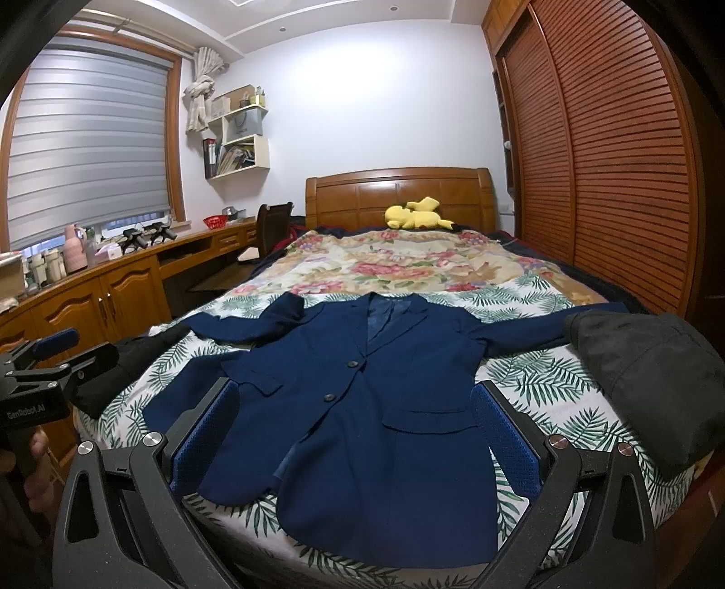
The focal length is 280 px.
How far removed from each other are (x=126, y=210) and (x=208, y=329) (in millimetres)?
1474

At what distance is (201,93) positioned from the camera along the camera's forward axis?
1.527m

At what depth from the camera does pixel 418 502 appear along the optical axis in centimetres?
22.0

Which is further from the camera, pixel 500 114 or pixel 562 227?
pixel 500 114

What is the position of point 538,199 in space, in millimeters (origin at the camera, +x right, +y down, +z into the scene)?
(1054, -578, 1267)

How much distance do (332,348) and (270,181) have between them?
212.4 centimetres

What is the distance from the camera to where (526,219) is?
1.479 metres

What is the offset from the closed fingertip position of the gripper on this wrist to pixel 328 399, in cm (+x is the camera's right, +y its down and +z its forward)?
(-4.0, 11.1, 26.5)

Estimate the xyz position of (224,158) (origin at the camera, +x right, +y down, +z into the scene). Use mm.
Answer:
(-1129, -1221, 1995)

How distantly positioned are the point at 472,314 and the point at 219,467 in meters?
0.627

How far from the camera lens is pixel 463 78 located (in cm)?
161.5

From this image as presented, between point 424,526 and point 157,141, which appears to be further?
point 157,141

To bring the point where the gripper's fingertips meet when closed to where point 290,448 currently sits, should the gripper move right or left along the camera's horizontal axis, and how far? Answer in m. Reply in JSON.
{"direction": "left", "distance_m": 0.077}

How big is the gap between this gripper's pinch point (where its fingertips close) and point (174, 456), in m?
0.089

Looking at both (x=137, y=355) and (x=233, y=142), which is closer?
(x=137, y=355)

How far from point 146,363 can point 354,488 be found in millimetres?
528

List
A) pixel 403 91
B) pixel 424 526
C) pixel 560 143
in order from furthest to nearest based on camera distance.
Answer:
pixel 403 91, pixel 560 143, pixel 424 526

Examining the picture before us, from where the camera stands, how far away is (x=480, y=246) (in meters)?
1.497

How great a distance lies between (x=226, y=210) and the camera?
2.274 meters

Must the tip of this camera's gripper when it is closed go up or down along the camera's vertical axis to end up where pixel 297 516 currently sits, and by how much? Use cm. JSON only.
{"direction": "down", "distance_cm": 17.8}

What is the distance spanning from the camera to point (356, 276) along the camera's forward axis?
44.16 inches

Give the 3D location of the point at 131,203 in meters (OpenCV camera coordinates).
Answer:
(-1.525, -0.662, 1.362)

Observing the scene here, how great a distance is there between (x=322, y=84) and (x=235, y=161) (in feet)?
3.283

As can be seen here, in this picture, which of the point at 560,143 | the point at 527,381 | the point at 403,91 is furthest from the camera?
the point at 403,91

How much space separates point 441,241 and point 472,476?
5.151 ft

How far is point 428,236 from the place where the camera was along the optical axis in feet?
5.585

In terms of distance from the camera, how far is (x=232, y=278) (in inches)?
63.06
